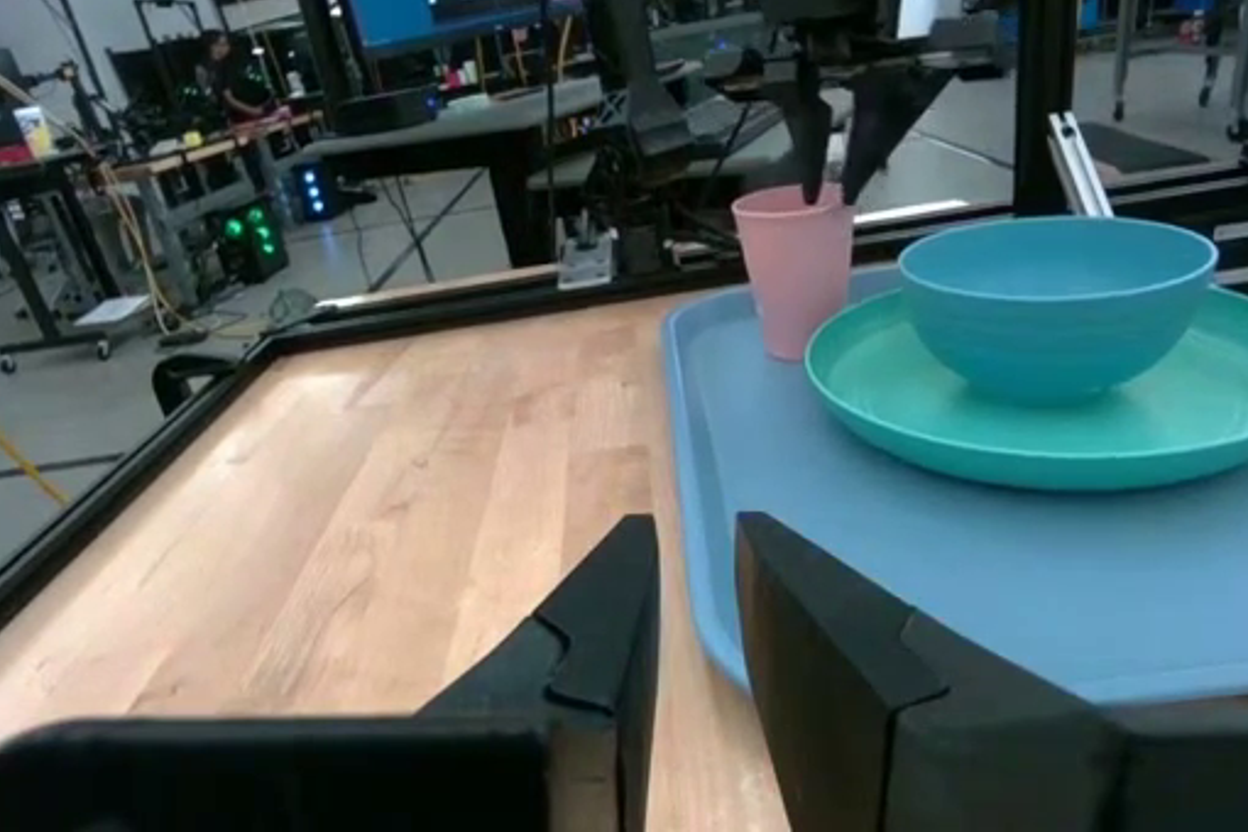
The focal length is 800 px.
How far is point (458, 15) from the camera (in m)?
1.32
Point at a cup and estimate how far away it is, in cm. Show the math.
Location: (794, 233)
Endpoints: (751, 282), (849, 260)
Span in the image = sqrt((849 - 751)**2 + (282 - 260)**2) = 100 px
Actual span ~ 6.6 cm
Depth = focal length * actual span / span in the image = 800 * 6.6 / 100 = 52.8 cm
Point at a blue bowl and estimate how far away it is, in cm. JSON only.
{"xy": [1082, 272], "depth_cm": 46.6}
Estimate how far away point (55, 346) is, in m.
3.96
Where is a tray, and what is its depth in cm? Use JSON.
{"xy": [1197, 588], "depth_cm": 30.2}
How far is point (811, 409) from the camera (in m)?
0.48
